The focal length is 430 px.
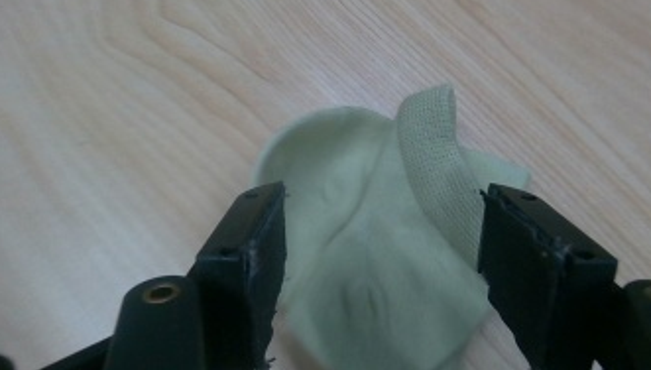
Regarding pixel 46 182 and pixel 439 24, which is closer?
pixel 46 182

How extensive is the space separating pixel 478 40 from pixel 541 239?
0.127m

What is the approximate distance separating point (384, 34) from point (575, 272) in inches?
5.43

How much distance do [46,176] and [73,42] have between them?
0.203 ft

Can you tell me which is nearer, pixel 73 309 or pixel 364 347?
pixel 364 347

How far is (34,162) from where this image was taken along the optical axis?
16.1 centimetres

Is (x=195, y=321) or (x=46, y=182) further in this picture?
(x=46, y=182)

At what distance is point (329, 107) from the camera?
0.166 m

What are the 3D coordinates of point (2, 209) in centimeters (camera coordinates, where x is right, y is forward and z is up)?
(-11.4, 15.4, -0.9)

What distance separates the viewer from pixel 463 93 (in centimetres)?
16.7

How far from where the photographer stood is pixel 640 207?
0.145 meters

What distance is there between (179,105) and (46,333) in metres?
0.091

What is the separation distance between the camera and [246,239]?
0.247 ft

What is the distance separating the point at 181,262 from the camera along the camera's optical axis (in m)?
0.143

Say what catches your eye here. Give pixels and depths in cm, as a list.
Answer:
- bunched sock (388,288): 11.4 cm

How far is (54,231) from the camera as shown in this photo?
150 millimetres

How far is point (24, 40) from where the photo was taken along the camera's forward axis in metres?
0.185

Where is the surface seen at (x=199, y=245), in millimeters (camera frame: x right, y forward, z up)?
(-42, 146, -20)
